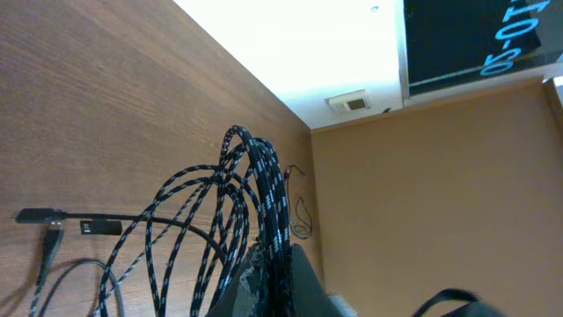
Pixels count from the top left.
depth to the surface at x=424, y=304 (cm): 89.9
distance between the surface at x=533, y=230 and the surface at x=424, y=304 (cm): 38.8
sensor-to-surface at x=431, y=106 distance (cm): 103.0
